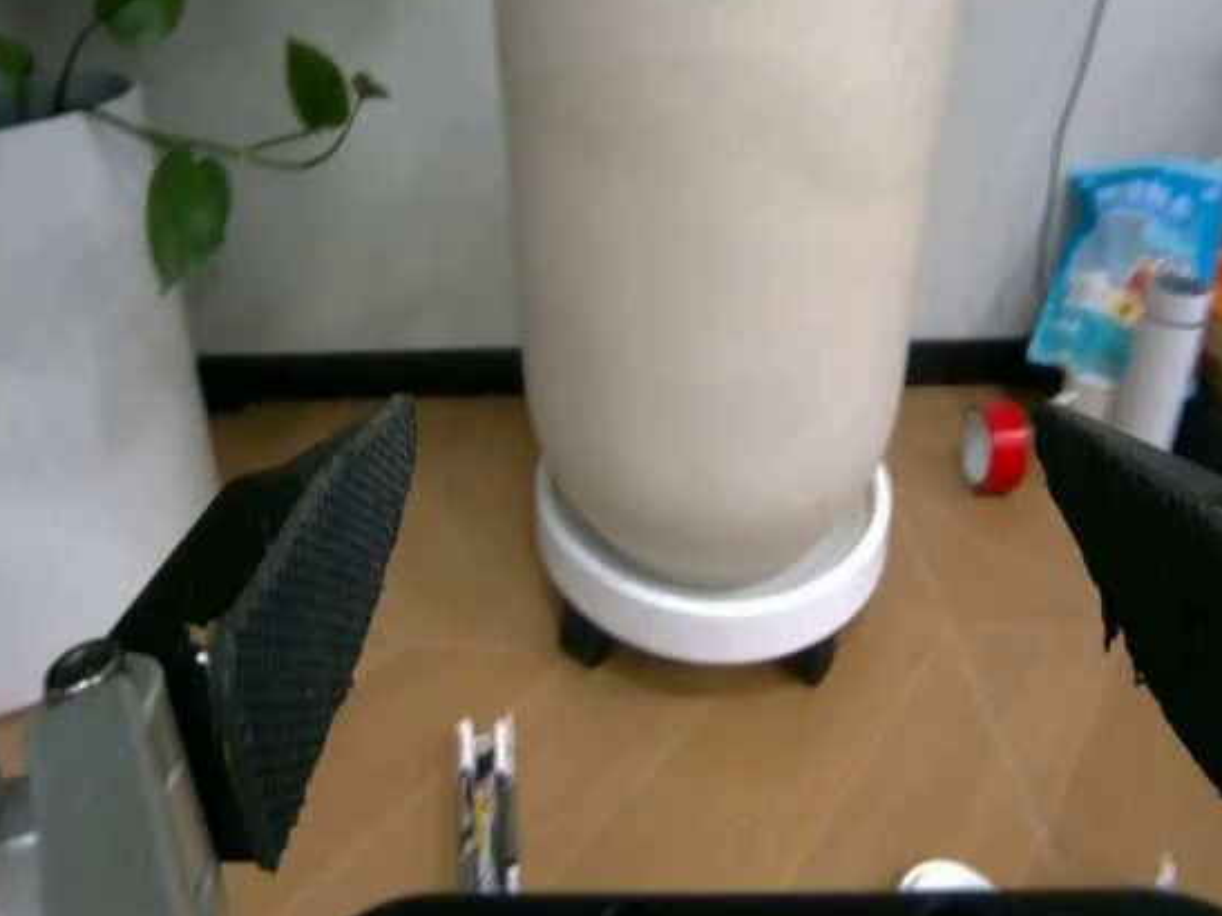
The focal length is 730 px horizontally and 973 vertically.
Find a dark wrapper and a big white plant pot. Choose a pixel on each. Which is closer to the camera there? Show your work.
Dark wrapper: pixel (483, 807), depth ≈ 61.5 cm
Big white plant pot: pixel (720, 246), depth ≈ 54.3 cm
Comparison: 54.3 < 61.5
Closer to the camera: big white plant pot
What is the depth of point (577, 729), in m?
0.712
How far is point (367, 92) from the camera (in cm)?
68.8
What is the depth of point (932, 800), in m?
0.654
